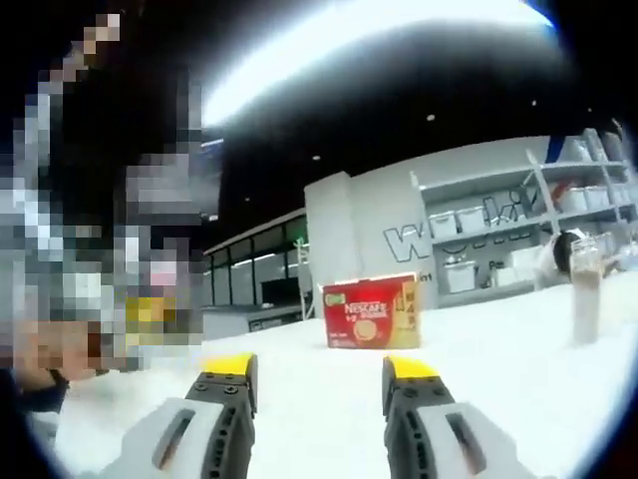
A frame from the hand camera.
camera-to-spot at pixel x=246, y=316 distance: 220 centimeters
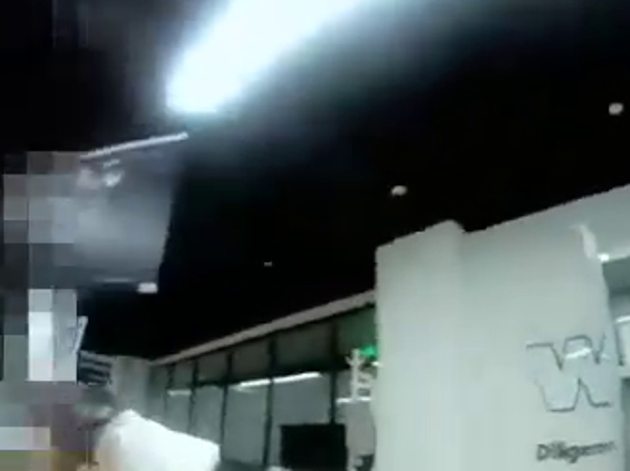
camera-to-spot at pixel x=320, y=410 distance: 392 centimeters
